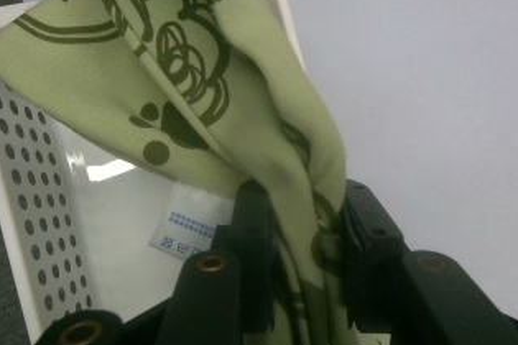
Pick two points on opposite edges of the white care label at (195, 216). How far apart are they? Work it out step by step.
Actual size ~ 2.4 cm
Endpoints: (179, 257), (206, 192)
Size in the image = sqrt((206 - 179)**2 + (257 - 192)**2) = 70 px
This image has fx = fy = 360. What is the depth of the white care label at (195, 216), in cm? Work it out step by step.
Depth = focal length * actual size / size in the image = 360 * 2.4 / 70 = 12.3 cm
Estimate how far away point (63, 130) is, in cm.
24.9
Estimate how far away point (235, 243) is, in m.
0.08
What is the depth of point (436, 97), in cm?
30.6
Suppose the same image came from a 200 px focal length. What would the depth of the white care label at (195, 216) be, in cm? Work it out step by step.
Depth = focal length * actual size / size in the image = 200 * 2.4 / 70 = 6.9 cm
